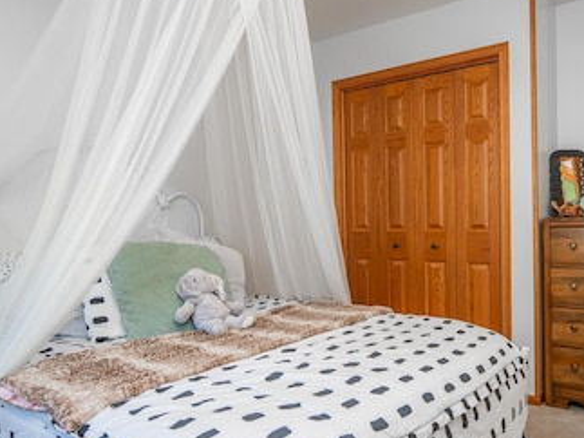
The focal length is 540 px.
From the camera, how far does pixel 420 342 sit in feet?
6.18

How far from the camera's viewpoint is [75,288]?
163 centimetres

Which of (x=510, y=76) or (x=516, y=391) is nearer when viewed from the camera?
(x=516, y=391)

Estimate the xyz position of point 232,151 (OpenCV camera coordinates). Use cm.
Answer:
(-27, -32, 259)

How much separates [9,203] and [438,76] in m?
2.72

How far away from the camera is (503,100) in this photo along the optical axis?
10.9 feet

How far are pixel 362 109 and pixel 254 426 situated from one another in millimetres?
3266

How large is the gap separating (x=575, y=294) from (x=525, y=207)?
61 cm

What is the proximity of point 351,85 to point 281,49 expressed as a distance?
211 cm

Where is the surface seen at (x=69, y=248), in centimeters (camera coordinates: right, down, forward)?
(-62, 8, 160)

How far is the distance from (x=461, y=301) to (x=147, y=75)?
2.69 metres

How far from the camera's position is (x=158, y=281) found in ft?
7.61

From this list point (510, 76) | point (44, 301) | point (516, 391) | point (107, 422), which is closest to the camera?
point (107, 422)

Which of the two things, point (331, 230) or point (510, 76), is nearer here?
point (331, 230)

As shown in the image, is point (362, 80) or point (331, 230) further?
point (362, 80)

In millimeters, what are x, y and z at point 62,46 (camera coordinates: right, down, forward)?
(-768, -588, 1910)

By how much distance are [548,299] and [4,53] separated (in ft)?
10.6

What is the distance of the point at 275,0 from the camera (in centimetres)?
210

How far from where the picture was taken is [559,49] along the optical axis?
3.56 meters

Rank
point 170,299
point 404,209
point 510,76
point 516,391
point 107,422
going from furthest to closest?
point 404,209
point 510,76
point 170,299
point 516,391
point 107,422

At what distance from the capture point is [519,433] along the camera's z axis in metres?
1.93

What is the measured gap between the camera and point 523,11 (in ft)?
10.5

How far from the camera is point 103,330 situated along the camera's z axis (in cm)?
220
